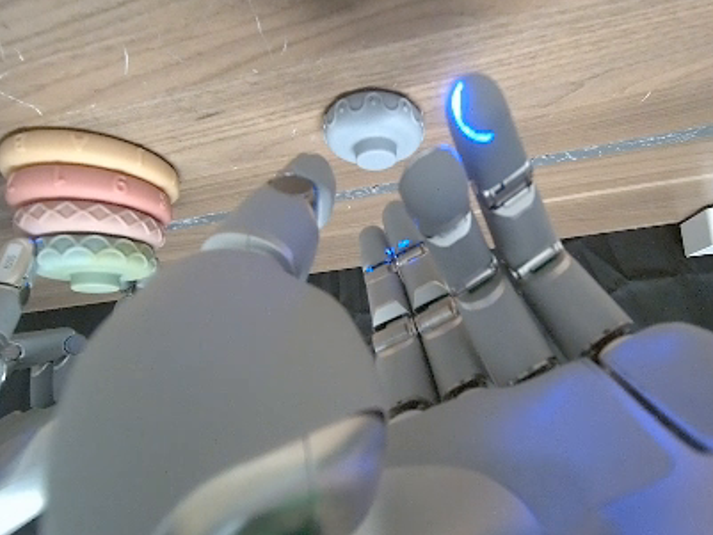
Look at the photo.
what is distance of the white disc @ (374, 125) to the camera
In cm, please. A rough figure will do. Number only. 23
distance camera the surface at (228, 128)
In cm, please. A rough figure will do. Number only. 26
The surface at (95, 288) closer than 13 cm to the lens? no
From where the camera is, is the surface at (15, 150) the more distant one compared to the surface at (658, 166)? no
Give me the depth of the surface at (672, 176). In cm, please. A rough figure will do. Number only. 34
